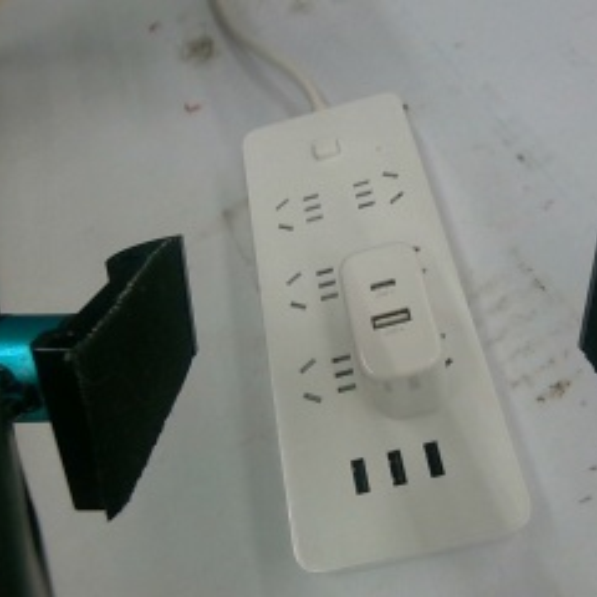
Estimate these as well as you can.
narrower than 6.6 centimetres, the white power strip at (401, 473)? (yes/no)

no

